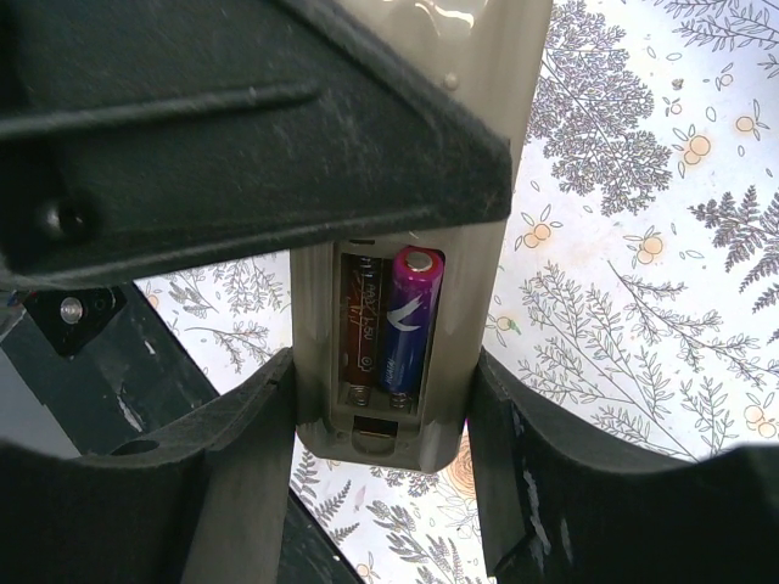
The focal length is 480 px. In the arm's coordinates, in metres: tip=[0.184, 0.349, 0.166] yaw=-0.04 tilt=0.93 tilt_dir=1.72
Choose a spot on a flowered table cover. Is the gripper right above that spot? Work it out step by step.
Flowered table cover: pixel (634, 313)
Going straight down, the gripper lands at: (385, 358)
Gap right in the picture ≈ 0.106 m
Gap up in the picture ≈ 0.015 m
Picture right, in the arm's axes = (cos(yaw), sin(yaw)) = (cos(-0.04), sin(-0.04)) = (0.999, -0.040)
Picture up, in the arm's axes = (-sin(yaw), cos(yaw)) = (0.040, 0.999)
Move = gap right × picture right + gap up × picture up = 0.106 × (0.999, -0.040) + 0.015 × (0.040, 0.999) = (0.106, 0.011) m
New position = tip + move = (0.184, 0.349) + (0.106, 0.011) = (0.290, 0.360) m
Length of the move = √(0.106² + 0.011²) = 0.107 m
Lined up (within 0.02 m)? 0.107 ≥ 0.02, so no
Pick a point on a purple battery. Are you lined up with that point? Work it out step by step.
Purple battery: pixel (418, 268)
Going straight down, the gripper lands at: (385, 358)
Gap right in the picture ≈ 0.018 m
Gap up in the picture ≈ 0.024 m
Picture right, in the arm's axes = (cos(yaw), sin(yaw)) = (cos(-0.04), sin(-0.04)) = (0.999, -0.040)
Picture up, in the arm's axes = (-sin(yaw), cos(yaw)) = (0.040, 0.999)
Move = gap right × picture right + gap up × picture up = 0.018 × (0.999, -0.040) + 0.024 × (0.040, 0.999) = (0.019, 0.023) m
New position = tip + move = (0.184, 0.349) + (0.019, 0.023) = (0.203, 0.372) m
Length of the move = √(0.019² + 0.023²) = 0.030 m
Lined up (within 0.02 m)? 0.030 ≥ 0.02, so no
